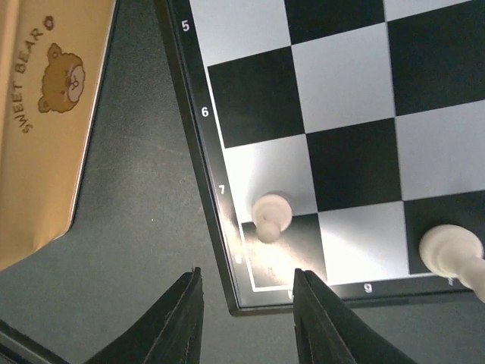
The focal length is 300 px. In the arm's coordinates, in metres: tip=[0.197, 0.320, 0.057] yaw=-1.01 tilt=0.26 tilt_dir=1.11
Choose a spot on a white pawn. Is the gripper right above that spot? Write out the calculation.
White pawn: pixel (450, 249)
Going straight down, the gripper lands at: (257, 244)
Gap right in the image ≈ 0.069 m
Gap up in the image ≈ 0.008 m
Image right, in the arm's axes = (cos(yaw), sin(yaw)) = (cos(-1.01), sin(-1.01)) = (0.532, -0.847)
Image up, in the arm's axes = (-sin(yaw), cos(yaw)) = (0.847, 0.532)
Move = gap right · image right + gap up · image up = 0.069 · (0.532, -0.847) + 0.008 · (0.847, 0.532) = (0.043, -0.054) m
Goal = tip + move = (0.197, 0.320) + (0.043, -0.054) = (0.240, 0.266) m
Distance to move = √(0.043² + (-0.054)²) = 0.069 m
Lined up (within 0.02 m)? 0.069 ≥ 0.02, so no
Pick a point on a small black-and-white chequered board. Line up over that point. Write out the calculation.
Small black-and-white chequered board: pixel (342, 105)
Going straight down, the gripper lands at: (257, 244)
Gap right in the image ≈ 0.031 m
Gap up in the image ≈ 0.056 m
Image right, in the arm's axes = (cos(yaw), sin(yaw)) = (cos(-1.01), sin(-1.01)) = (0.532, -0.847)
Image up, in the arm's axes = (-sin(yaw), cos(yaw)) = (0.847, 0.532)
Move = gap right · image right + gap up · image up = 0.031 · (0.532, -0.847) + 0.056 · (0.847, 0.532) = (0.064, 0.004) m
Goal = tip + move = (0.197, 0.320) + (0.064, 0.004) = (0.261, 0.324) m
Distance to move = √(0.064² + 0.004²) = 0.064 m
Already lined up (within 0.02 m)? 0.064 ≥ 0.02, so no
